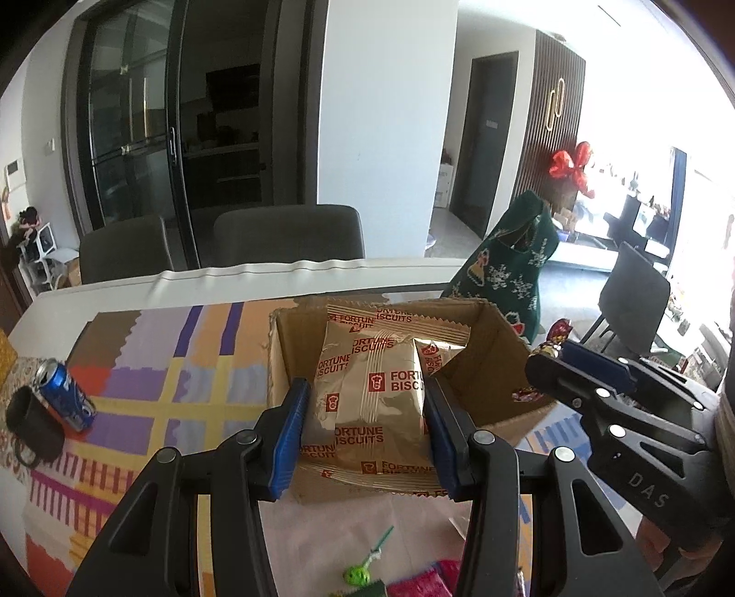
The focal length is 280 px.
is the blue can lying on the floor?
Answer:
no, it's on the table
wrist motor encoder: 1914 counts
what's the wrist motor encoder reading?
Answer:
1914 counts
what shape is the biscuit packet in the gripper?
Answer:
it's roughly rectangular, like a puffy pillow.
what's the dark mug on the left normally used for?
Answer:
drinking from
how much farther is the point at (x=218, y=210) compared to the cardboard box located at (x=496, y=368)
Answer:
2533mm
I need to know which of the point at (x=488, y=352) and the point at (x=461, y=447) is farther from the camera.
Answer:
the point at (x=488, y=352)
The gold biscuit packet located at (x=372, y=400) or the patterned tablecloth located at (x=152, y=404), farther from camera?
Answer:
the patterned tablecloth
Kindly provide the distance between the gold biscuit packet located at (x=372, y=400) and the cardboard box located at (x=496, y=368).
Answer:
241mm
